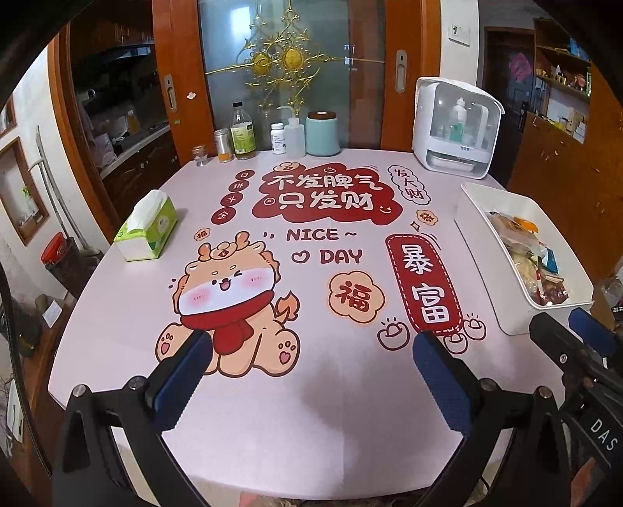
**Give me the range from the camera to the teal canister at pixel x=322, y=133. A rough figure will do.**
0.64 m

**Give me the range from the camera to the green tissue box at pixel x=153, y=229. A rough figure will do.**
0.39 m

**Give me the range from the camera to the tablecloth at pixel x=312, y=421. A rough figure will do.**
0.22 m

